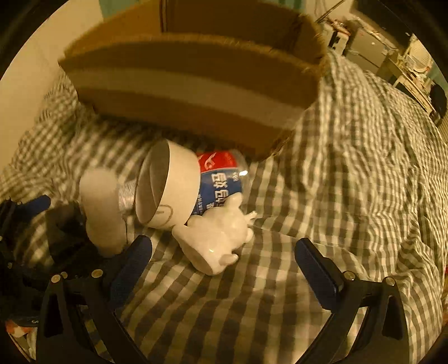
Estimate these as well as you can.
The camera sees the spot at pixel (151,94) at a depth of 14.0 centimeters.
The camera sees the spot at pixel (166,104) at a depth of 15.3 centimeters.
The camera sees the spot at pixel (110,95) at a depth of 13.6 centimeters.
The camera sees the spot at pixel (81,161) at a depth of 15.7 centimeters.
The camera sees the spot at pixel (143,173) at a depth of 16.7 centimeters.
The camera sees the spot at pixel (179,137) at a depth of 20.4 centimeters.
